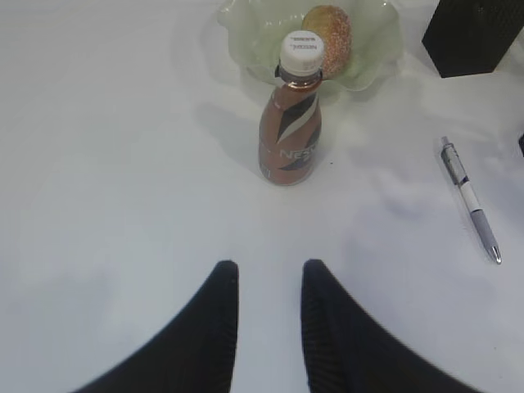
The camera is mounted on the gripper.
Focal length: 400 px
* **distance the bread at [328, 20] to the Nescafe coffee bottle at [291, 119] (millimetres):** 193
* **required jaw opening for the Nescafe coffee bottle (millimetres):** 46
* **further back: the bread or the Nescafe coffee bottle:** bread
